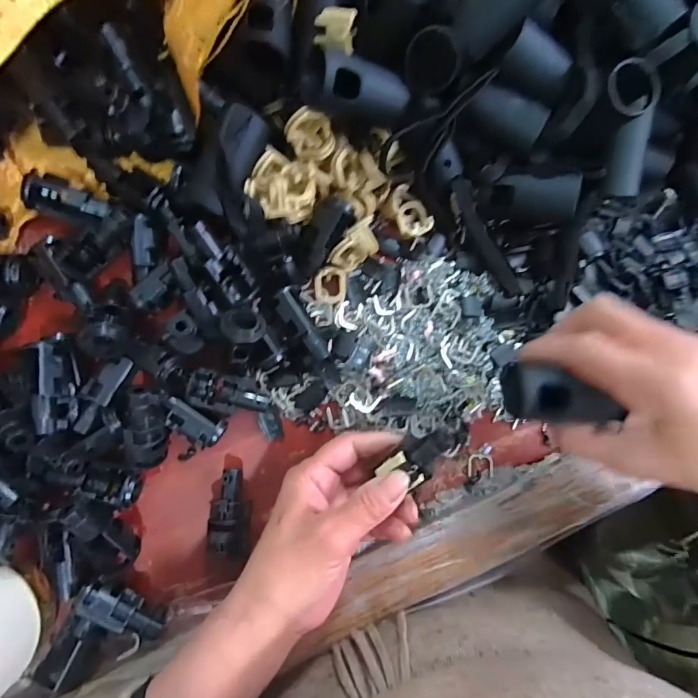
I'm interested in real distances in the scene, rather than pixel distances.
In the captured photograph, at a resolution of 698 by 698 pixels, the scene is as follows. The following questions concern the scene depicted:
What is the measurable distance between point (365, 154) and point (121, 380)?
21.3 cm

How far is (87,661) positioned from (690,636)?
1.577 feet

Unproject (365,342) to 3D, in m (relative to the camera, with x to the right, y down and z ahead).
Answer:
(0.011, -0.004, 0.292)

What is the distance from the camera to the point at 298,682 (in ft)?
0.826

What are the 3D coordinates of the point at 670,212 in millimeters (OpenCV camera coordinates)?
(253, -107, 338)

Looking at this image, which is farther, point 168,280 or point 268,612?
point 168,280

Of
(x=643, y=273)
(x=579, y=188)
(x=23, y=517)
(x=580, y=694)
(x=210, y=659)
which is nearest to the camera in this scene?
(x=580, y=694)

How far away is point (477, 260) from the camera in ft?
1.020

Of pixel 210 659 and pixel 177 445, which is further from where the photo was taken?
pixel 177 445

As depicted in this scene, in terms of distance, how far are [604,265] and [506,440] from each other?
0.144 m

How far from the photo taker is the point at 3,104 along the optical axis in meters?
0.245

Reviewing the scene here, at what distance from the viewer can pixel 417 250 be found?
308mm

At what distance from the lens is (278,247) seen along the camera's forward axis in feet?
0.888

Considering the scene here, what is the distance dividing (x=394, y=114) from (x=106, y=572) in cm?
33.3

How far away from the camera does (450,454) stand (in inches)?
12.16

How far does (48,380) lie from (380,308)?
0.695 feet

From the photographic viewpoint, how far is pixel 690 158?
33.0 centimetres

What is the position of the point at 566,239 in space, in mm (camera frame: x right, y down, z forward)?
(150, -75, 294)

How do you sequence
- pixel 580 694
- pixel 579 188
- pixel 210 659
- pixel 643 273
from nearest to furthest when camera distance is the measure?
pixel 580 694
pixel 210 659
pixel 579 188
pixel 643 273

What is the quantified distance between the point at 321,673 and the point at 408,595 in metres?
0.070

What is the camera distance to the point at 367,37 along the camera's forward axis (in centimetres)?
24.8

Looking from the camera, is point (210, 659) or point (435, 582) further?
point (435, 582)

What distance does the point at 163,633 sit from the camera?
0.267 metres
